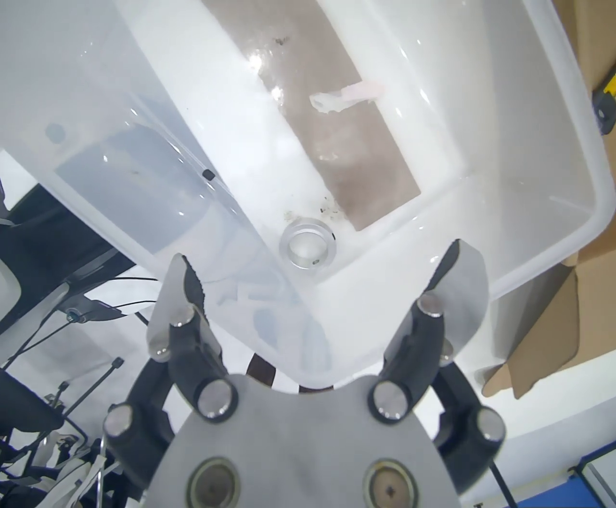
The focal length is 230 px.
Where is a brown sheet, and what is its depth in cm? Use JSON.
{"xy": [337, 143], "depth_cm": 17.6}
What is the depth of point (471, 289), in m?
0.085
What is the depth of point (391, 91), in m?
0.160
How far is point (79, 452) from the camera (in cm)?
158.2
